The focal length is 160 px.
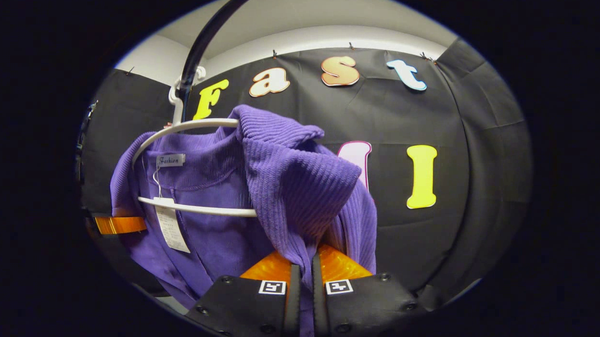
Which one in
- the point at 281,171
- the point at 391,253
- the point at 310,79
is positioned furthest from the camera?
the point at 310,79

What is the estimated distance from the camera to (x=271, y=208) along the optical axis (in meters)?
0.093

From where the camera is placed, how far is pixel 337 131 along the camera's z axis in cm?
57.4

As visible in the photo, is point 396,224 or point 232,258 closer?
point 232,258

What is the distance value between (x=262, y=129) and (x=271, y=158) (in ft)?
0.086

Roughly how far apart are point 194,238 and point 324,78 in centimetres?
79.6

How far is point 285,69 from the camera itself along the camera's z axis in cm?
67.2

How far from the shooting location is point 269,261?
3.68 inches

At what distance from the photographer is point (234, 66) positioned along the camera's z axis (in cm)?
84.5

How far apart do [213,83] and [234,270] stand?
3.865 ft

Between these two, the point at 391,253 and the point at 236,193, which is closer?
the point at 236,193

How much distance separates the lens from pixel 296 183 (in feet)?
0.303

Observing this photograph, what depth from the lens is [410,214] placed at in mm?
464

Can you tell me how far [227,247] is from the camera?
13.3cm

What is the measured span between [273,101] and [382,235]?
82.1 cm

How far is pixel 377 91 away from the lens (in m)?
0.545

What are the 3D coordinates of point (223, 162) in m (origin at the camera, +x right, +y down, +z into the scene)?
(-0.072, -0.007, 0.131)

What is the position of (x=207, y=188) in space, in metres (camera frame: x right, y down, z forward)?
(-0.093, 0.023, 0.132)

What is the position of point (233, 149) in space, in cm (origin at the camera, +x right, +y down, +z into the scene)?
(-6.0, -1.9, 12.8)

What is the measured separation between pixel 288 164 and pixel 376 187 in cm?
52.4

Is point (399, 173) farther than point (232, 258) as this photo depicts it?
Yes

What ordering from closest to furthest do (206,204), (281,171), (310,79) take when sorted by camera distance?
(281,171) → (206,204) → (310,79)

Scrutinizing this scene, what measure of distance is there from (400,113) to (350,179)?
0.643m
